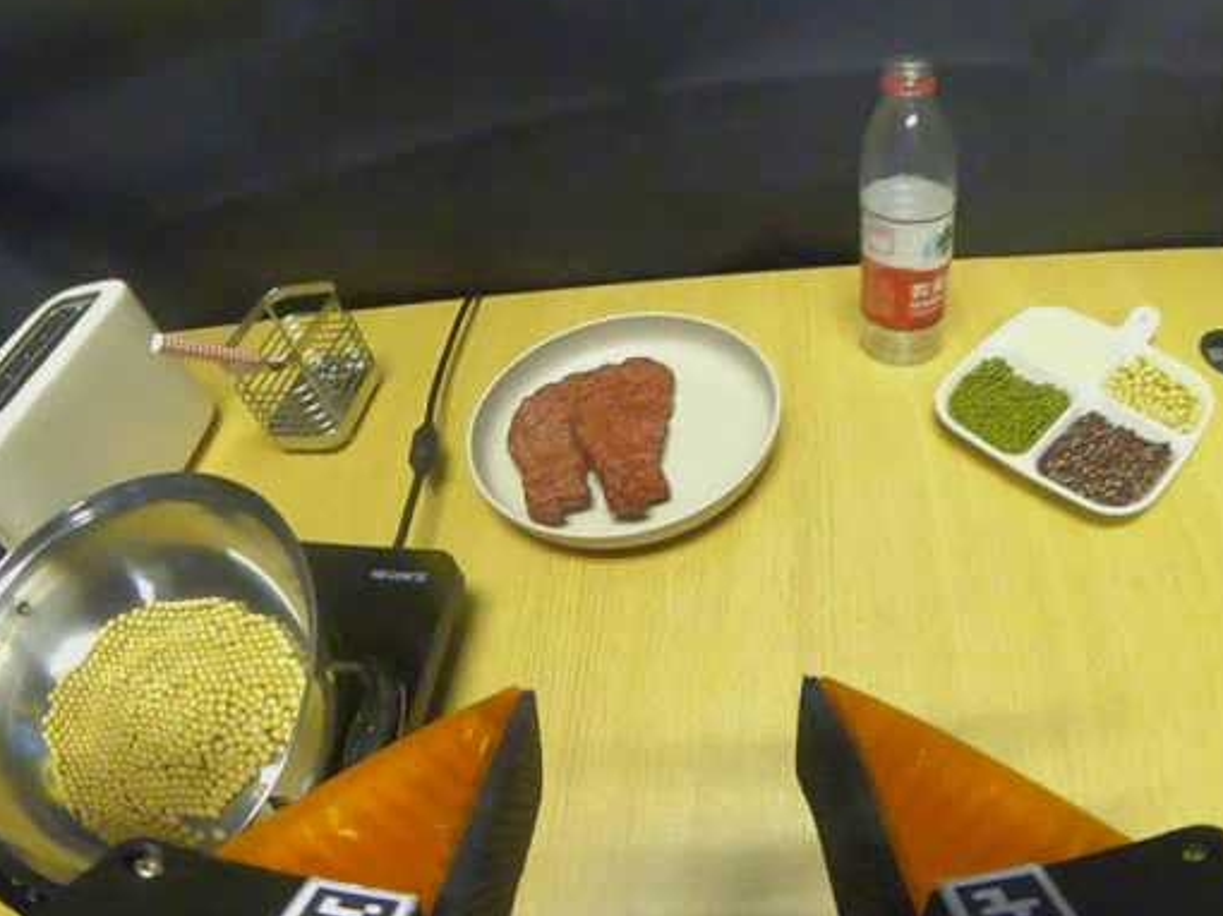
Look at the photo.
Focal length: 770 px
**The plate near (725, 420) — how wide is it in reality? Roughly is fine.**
0.21 metres

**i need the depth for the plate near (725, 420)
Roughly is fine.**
0.50 metres

